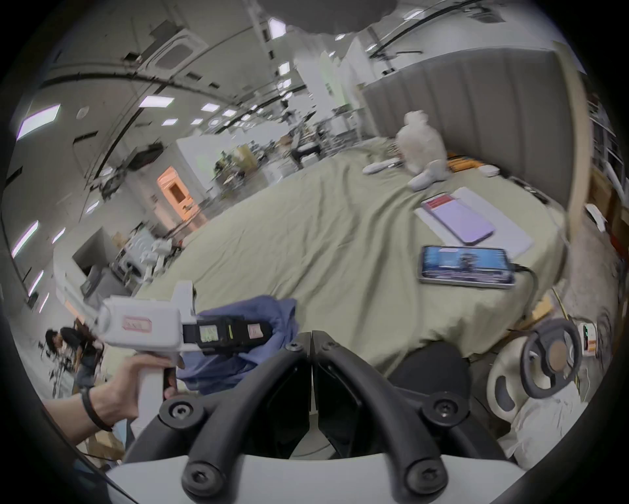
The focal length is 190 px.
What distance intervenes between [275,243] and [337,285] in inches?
10.18

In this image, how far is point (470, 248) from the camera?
0.226m

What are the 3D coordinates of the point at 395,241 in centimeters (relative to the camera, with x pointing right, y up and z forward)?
(14.8, 1.9, 32.0)

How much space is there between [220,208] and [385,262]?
5.101 metres

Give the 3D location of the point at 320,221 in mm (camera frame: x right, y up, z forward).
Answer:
(14, 81, 487)

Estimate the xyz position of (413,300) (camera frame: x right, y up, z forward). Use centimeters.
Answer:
(13.4, -6.4, 22.5)

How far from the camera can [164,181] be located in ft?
17.963

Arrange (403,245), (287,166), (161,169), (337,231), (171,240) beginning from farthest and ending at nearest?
(161,169) > (287,166) > (171,240) > (337,231) > (403,245)

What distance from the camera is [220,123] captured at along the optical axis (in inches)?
211.18

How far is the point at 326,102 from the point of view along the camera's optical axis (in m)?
4.310

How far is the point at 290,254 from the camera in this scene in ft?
1.417

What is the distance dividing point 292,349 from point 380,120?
1170mm

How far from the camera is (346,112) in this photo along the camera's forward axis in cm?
298.1

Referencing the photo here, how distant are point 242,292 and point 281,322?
173 mm

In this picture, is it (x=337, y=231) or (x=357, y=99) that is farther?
(x=357, y=99)

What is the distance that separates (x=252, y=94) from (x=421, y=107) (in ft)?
24.720

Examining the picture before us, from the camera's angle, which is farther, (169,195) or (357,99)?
(169,195)

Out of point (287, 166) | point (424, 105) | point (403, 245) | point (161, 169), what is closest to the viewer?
point (403, 245)

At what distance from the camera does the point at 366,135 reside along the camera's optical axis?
3.560m

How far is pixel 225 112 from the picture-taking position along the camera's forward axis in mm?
5185

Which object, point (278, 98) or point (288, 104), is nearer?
point (288, 104)

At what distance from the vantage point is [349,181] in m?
0.620

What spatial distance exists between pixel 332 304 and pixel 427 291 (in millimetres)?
143
